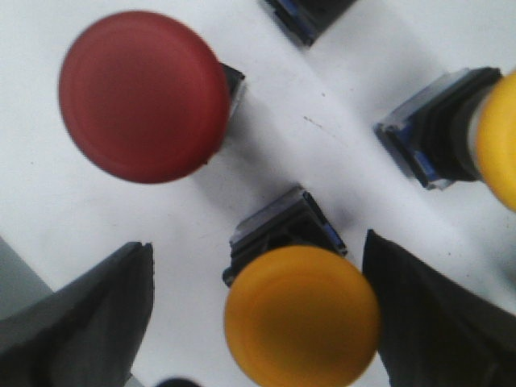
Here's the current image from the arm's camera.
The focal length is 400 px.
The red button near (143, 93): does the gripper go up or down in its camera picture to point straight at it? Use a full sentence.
For the jaws to point directly at the red button near (143, 93), the camera frame direction is up.

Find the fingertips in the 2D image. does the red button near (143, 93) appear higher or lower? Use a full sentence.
In the 2D image, the red button near (143, 93) appears higher than the fingertips.

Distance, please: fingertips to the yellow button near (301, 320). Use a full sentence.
The yellow button near (301, 320) lies roughly 2.4 cm from the fingertips.

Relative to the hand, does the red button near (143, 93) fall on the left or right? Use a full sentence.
Compared with the jaws, the red button near (143, 93) is off to the left.

